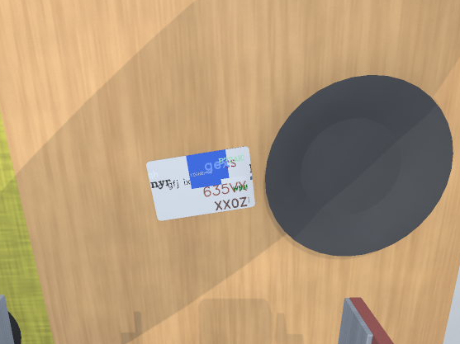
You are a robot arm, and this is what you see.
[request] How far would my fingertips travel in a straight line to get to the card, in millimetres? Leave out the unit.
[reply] 196
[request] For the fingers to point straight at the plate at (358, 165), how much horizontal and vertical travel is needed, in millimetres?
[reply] right: 137 / up: 7
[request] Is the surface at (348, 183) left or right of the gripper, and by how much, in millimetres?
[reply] right: 131
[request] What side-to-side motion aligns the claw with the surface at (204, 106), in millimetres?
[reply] right: 9
